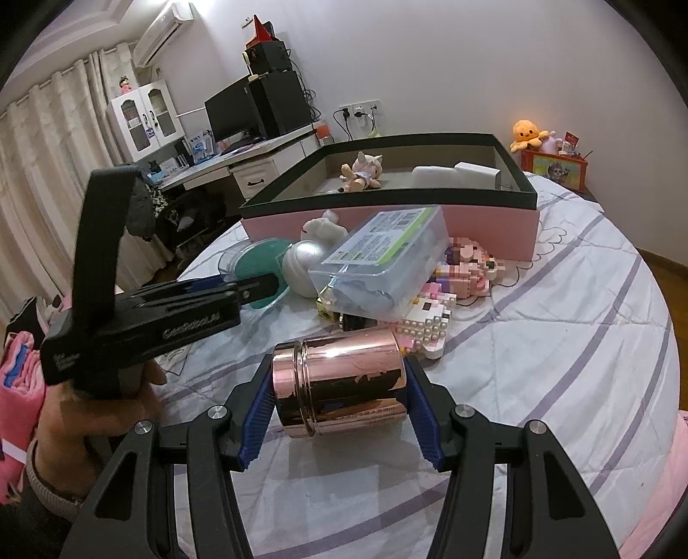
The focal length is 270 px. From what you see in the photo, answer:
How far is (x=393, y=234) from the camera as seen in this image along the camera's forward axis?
0.15 meters

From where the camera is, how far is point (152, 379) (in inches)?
5.47

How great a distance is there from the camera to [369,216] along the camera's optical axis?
19.3 cm

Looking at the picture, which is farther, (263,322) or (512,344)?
(263,322)

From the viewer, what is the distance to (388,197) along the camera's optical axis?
19.3cm

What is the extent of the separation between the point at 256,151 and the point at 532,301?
4.166 feet

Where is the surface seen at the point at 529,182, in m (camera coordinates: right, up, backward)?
(0.151, 0.089, -0.155)

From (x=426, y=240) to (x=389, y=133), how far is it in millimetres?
1423

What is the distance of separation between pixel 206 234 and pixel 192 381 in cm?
195.0

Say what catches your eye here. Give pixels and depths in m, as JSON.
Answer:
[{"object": "monitor", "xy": [241, 112], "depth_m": 1.331}, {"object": "rose-gold metal canister", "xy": [339, 379], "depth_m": 0.098}, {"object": "green label", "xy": [380, 259], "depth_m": 0.132}]

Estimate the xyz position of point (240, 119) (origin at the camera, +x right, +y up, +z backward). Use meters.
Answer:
(-0.642, 1.148, -1.372)

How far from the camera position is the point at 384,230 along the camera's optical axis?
160 millimetres

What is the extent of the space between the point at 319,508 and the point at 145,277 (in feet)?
8.82

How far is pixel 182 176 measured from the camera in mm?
1550

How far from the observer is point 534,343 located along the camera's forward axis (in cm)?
12.7

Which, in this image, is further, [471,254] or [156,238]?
[156,238]

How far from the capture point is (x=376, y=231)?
0.529 feet

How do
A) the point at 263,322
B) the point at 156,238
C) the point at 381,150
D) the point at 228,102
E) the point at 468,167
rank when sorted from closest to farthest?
1. the point at 263,322
2. the point at 468,167
3. the point at 381,150
4. the point at 228,102
5. the point at 156,238
